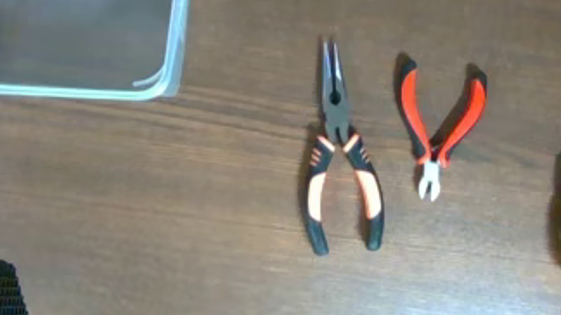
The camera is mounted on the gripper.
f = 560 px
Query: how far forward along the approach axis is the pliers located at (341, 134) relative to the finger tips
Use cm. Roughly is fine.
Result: 32 cm
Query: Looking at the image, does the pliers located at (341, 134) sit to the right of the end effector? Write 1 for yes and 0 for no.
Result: 1
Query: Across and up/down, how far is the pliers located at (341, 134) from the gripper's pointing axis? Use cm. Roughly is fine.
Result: right 4 cm and down 15 cm
